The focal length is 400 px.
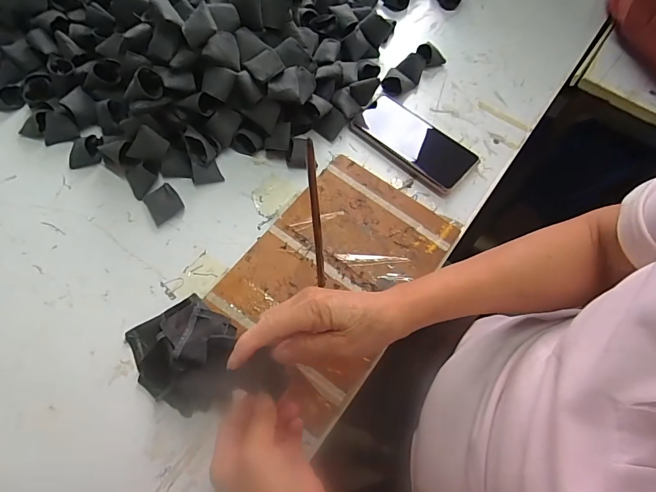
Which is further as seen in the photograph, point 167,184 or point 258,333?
point 167,184

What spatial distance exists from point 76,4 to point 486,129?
0.598 meters

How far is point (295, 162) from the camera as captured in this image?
501 millimetres

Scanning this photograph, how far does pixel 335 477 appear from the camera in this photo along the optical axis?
55.5 centimetres

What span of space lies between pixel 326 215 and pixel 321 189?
37 millimetres

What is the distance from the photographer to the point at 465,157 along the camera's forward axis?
0.511m

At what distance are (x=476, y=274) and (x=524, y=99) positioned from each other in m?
0.364

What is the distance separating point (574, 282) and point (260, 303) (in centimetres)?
29.5

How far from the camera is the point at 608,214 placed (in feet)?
1.122

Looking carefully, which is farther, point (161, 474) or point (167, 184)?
point (167, 184)

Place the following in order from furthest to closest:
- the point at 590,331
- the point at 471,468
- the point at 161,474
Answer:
1. the point at 161,474
2. the point at 471,468
3. the point at 590,331

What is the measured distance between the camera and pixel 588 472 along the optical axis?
0.714 feet

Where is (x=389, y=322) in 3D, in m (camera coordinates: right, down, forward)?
(0.048, 0.060, 0.306)

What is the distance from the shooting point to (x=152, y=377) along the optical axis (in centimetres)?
39.0

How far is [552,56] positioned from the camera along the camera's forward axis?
1.984 ft

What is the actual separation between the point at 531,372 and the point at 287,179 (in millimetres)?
341

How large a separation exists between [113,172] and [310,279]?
0.288 meters

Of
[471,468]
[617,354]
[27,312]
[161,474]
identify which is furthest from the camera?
[27,312]

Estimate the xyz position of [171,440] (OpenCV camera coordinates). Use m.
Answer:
(-0.148, 0.185, 0.374)

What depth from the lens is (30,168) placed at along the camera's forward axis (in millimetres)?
498

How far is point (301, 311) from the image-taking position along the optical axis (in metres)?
0.288

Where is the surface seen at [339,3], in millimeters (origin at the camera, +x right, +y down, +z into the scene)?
(16, -345, 568)

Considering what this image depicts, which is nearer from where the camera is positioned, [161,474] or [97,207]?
[161,474]
